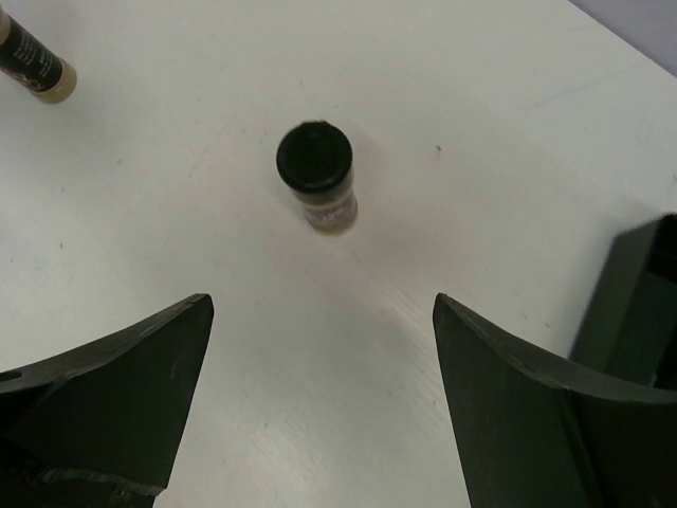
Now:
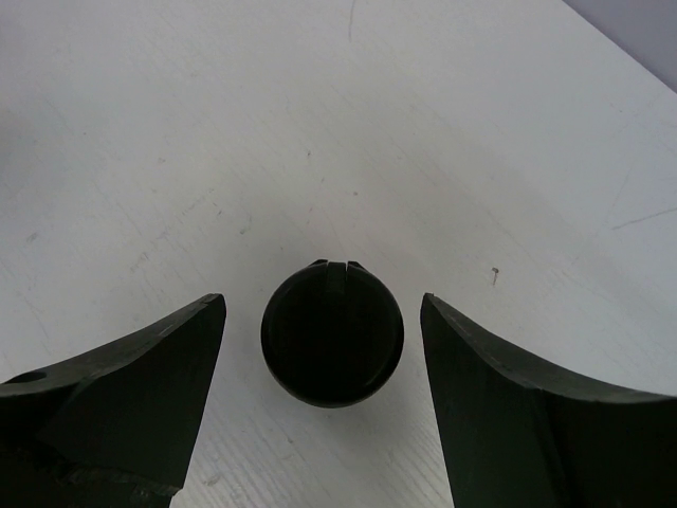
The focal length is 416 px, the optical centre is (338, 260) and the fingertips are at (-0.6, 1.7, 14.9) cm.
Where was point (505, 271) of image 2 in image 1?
[446, 149]
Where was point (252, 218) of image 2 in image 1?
[266, 132]
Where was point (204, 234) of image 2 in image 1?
[234, 146]
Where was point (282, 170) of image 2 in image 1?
[284, 96]
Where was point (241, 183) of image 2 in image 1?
[256, 109]
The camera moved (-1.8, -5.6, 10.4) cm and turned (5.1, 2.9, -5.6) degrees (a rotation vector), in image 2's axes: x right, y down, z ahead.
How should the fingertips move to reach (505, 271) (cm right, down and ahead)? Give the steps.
Same point in image 1: (446, 149)
Lens distortion: small
Corrected for the turn = (446, 149) rotated by (-5.1, -2.9, 5.6) degrees = (430, 199)
Shift in x = 430 − 505 = -75 px
Pixels from centre = 430 − 338 = 92 px
Depth = (focal length × move right − pixels from centre × move ahead) ÷ shift = (416 × (-1.8) − 92 × 10.4) ÷ (-75) = (-748.8 − 956.8) ÷ (-75) = -1705.6 ÷ (-75) = 22.7 cm
Right of the camera = (x − centre x) × depth ÷ focal length = (505 − 338) × 22.7 ÷ 416 = 9.1 cm
Down from the camera = (y − centre y) × depth ÷ focal length = (271 − 260) × 22.7 ÷ 416 = 0.6 cm
Offset = (right, down, depth) − fingertips = (9.1, 0.6, 22.7) − (-0.6, 1.7, 14.9) = (9.7, -1.1, 7.8) cm
Between the fingers? no
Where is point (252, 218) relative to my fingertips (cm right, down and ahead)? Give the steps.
Same point in image 1: (266, 132)
Lens distortion: small
Corrected for the turn = (266, 132) rotated by (-5.1, -2.9, 5.6) degrees = (257, 163)
Shift in y = 163 − 218 = -55 px
Pixels from centre = 163 − 260 = -97 px
Depth = (focal length × move down − pixels from centre × move ahead) ÷ shift = (416 × (-5.6) − (-97) × 10.4) ÷ (-55) = (-2329.6 − (-1008.8)) ÷ (-55) = -1320.8 ÷ (-55) = 24.0 cm
Right of the camera = (x − centre x) × depth ÷ focal length = (252 − 338) × 24.0 ÷ 416 = -5.0 cm
Down from the camera = (y − centre y) × depth ÷ focal length = (218 − 260) × 24.0 ÷ 416 = -2.4 cm
Offset = (right, down, depth) − fingertips = (-5.0, -2.4, 24.0) − (-0.6, 1.7, 14.9) = (-4.4, -4.1, 9.1) cm
Between the fingers? no
